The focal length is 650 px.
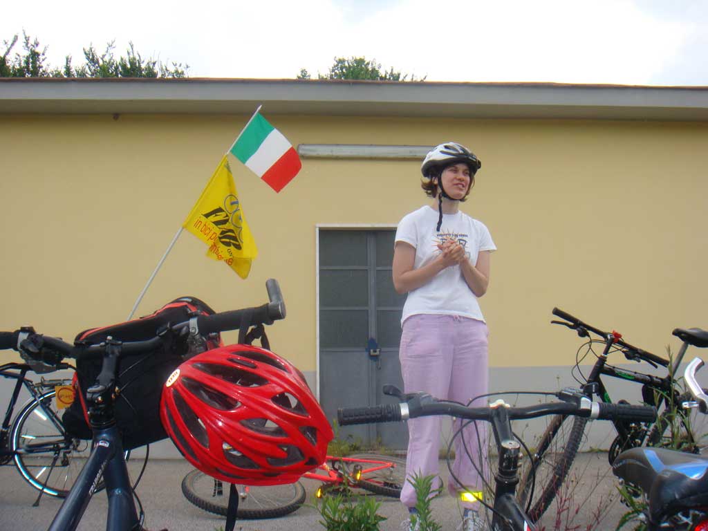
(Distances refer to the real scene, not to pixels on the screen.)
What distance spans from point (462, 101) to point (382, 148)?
86 cm

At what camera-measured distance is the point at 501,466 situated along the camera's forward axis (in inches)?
64.9

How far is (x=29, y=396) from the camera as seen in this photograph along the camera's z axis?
489 centimetres

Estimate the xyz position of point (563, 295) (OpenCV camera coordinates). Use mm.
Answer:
(1991, 285, 6199)

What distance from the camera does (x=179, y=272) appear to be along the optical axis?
19.5 ft

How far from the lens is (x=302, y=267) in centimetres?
603

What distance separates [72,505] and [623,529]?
9.97 feet

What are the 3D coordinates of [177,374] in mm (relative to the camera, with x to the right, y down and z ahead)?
(-467, 288, 1729)

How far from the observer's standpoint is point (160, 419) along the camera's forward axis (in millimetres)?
2115

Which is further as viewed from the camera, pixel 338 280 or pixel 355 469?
pixel 338 280

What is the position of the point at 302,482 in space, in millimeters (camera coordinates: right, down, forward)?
(-367, 1550, 4656)

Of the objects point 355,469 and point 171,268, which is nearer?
point 355,469

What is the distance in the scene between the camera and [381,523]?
3.79 metres

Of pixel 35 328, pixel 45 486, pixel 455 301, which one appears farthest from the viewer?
pixel 35 328

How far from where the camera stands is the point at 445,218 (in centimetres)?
316

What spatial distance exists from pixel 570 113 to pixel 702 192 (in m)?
1.54

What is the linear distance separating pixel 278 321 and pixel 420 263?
2.91 metres

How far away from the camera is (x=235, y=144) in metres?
4.58

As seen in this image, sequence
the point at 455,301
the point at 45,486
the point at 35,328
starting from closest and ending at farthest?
the point at 455,301, the point at 45,486, the point at 35,328

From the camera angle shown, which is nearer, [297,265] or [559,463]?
[559,463]

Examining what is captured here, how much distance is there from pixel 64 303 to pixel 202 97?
223 cm

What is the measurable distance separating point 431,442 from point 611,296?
4.00m

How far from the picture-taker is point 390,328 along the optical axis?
20.4 ft
